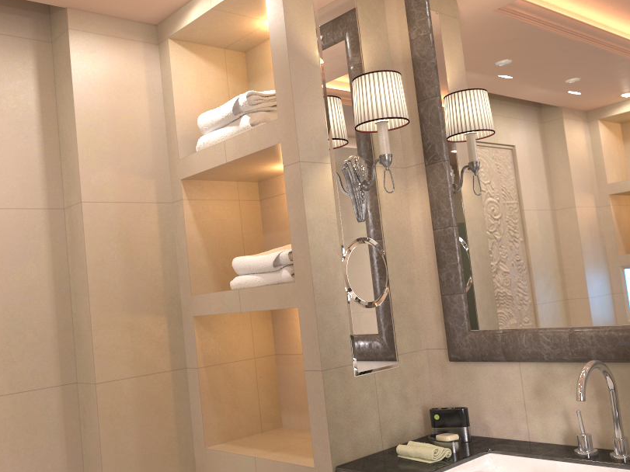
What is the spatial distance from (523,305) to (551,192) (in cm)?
35

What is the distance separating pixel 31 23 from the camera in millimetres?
2539

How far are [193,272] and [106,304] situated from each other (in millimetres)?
344

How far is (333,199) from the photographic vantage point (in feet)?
7.21

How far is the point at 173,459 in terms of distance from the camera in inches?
99.8

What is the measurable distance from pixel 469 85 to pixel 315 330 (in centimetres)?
93

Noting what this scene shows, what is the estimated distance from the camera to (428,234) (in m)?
2.39

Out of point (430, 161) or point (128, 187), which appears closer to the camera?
point (430, 161)

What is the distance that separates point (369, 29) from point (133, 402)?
5.15ft

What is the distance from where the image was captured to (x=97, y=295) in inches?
95.2

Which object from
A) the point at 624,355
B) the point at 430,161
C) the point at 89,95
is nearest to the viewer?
the point at 624,355

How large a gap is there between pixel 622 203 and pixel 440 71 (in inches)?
29.4

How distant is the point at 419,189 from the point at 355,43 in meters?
0.55

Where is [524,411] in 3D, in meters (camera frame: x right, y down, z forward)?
(0.64, 0.54, 2.13)

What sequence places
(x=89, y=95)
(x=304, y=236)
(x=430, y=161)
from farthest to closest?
(x=89, y=95) → (x=430, y=161) → (x=304, y=236)

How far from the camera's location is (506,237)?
7.03 ft

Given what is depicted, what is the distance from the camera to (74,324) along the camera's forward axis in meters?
2.49

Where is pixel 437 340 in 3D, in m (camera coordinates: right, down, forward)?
(0.42, 0.36, 2.37)

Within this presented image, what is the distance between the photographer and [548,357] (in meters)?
2.03

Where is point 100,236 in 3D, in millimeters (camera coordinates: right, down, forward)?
(-770, 1, 2454)

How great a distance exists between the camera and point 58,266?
249cm

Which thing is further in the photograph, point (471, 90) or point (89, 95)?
point (89, 95)

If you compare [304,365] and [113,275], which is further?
[113,275]
